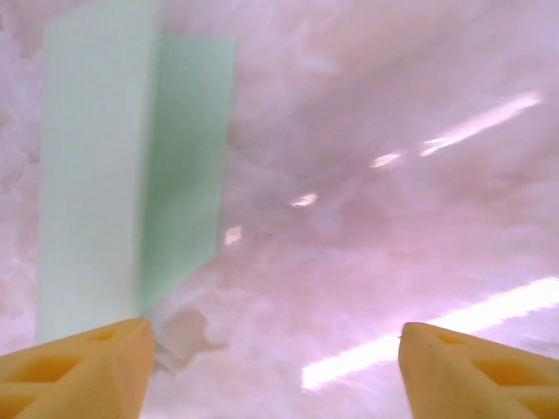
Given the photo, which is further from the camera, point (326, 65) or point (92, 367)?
point (326, 65)

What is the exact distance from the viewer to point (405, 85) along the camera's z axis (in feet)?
0.45

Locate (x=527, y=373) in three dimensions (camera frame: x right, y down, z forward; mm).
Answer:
(51, 32, 68)

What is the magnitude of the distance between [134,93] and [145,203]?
50mm

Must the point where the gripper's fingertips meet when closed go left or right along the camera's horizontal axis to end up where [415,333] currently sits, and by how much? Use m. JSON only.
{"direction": "right", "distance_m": 0.034}

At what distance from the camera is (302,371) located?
16.2 centimetres

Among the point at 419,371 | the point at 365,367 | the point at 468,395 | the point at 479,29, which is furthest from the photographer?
the point at 365,367

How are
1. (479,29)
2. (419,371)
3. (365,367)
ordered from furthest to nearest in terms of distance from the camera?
(365,367) > (479,29) > (419,371)

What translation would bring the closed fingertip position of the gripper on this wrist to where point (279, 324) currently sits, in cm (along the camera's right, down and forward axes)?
(0.2, 1.8, 6.7)

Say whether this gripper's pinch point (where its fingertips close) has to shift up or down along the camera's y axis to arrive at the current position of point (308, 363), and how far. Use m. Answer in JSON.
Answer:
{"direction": "down", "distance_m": 0.037}

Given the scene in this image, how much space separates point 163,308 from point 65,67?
0.406ft

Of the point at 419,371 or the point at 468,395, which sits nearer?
the point at 468,395

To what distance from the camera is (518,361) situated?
0.230ft

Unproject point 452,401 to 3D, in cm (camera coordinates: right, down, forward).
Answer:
(3.6, 3.8, 6.8)

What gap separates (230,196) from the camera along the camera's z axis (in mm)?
155

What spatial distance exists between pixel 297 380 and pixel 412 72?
0.14 metres

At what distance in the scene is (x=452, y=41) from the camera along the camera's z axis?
13.0 cm

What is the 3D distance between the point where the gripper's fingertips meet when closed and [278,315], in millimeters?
68

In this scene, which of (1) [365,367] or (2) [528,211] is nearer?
(2) [528,211]

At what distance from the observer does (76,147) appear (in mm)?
164

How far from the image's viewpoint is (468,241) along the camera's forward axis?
0.461ft

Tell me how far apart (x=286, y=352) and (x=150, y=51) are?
0.15 meters

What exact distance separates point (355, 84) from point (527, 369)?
11.1 centimetres

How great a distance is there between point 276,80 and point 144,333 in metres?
0.11

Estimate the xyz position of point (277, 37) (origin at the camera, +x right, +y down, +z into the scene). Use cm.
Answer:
(0.1, -7.2, 14.1)

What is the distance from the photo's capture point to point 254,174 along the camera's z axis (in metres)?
0.15

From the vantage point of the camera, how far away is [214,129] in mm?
151
